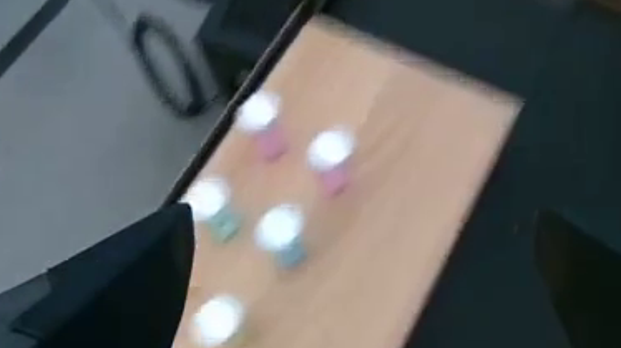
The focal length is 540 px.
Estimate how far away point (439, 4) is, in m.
0.54
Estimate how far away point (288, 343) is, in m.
0.36
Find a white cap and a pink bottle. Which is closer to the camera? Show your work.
White cap: at (279, 227), depth ≈ 34.5 cm
Pink bottle: at (261, 108), depth ≈ 38.5 cm
Comparison: 34.5 < 38.5
Answer: white cap
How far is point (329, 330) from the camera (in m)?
0.37
